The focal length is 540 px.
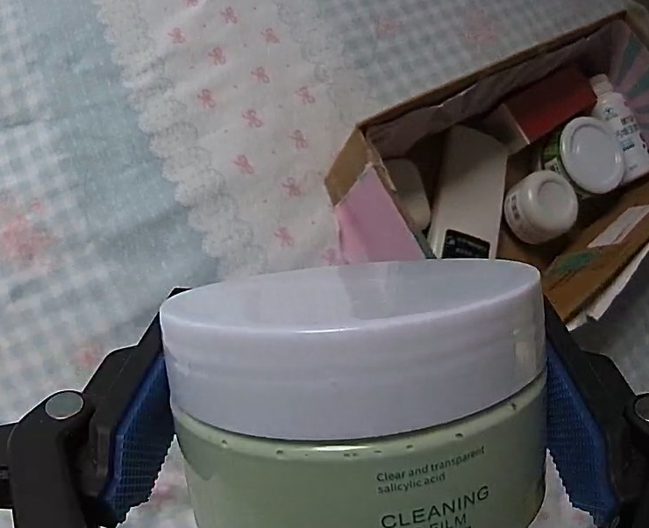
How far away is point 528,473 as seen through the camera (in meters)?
0.08

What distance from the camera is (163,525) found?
32.6 centimetres

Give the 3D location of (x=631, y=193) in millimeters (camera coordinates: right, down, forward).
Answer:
(286, -56, 443)

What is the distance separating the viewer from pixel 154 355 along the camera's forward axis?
0.09m

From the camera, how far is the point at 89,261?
0.35 meters

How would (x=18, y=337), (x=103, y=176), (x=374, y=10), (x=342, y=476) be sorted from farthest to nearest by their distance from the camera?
(x=374, y=10), (x=103, y=176), (x=18, y=337), (x=342, y=476)

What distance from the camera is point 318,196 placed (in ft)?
1.32

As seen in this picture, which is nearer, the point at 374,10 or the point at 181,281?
the point at 181,281

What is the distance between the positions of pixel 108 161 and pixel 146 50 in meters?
0.10

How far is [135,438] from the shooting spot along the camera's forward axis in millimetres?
78

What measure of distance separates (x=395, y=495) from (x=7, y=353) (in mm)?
341

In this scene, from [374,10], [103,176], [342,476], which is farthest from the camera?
[374,10]

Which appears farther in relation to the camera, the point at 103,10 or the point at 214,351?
the point at 103,10

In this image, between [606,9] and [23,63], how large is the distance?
0.61 metres

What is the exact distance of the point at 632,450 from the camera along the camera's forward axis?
0.231 ft

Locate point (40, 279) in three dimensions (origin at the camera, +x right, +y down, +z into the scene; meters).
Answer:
(-0.195, 0.018, 0.338)

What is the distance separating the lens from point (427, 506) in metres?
0.07

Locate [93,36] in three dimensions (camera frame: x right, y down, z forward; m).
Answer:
(-0.187, -0.172, 0.374)

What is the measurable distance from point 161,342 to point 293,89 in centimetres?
35.0

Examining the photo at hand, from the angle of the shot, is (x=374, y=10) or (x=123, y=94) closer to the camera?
(x=123, y=94)

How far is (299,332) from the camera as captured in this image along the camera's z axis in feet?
0.22

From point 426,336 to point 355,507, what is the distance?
2.6 cm

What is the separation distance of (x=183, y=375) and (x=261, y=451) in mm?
17
